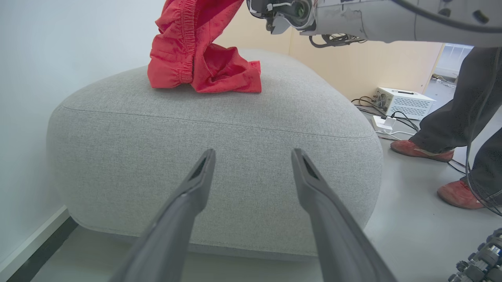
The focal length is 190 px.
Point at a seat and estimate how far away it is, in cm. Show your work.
Pixel: (215, 129)
Edge pixels: (47, 134), (382, 164)
Size in pixels = sqrt((382 - 47)**2 + (164 - 134)**2) = 336 px
True size ~ 50.5 cm
Depth = focal length * true size / size in pixels = 190 * 50.5 / 336 = 28.6 cm
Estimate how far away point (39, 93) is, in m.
0.321
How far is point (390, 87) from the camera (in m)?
1.415
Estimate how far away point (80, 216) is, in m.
0.305
